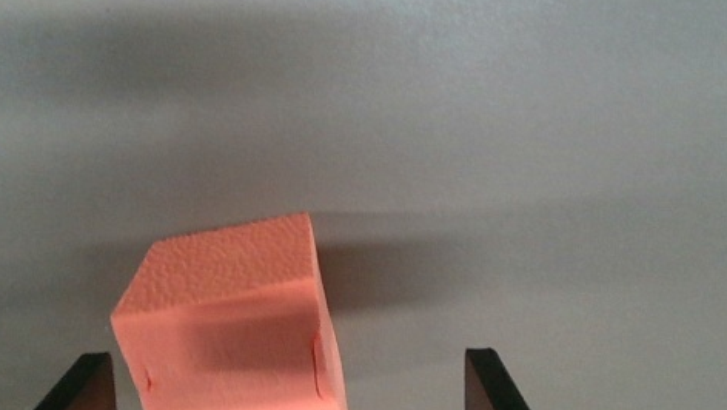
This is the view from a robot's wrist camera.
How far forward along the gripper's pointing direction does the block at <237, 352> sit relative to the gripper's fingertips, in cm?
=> 0.7 centimeters
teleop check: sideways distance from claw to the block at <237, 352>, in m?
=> left: 0.016 meters
